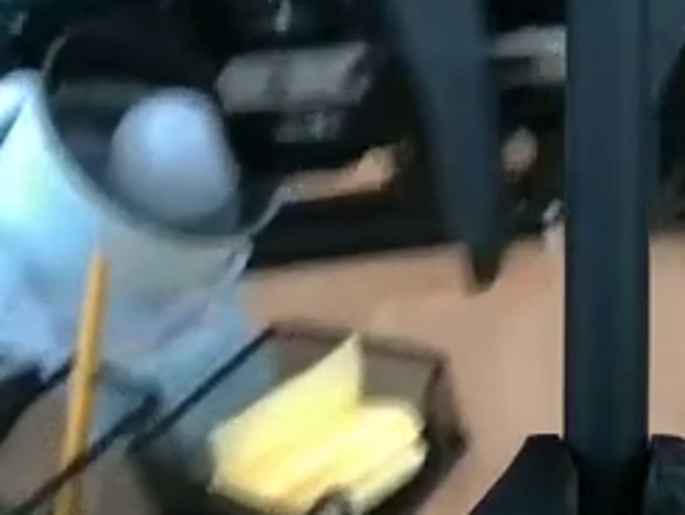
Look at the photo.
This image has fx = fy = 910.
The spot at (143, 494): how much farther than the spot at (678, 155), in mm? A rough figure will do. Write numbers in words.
One hundred seventy-three millimetres
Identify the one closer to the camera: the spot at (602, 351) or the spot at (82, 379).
The spot at (602, 351)
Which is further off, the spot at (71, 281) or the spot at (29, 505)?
The spot at (71, 281)
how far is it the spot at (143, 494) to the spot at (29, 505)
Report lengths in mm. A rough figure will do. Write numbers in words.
Fifty-four millimetres
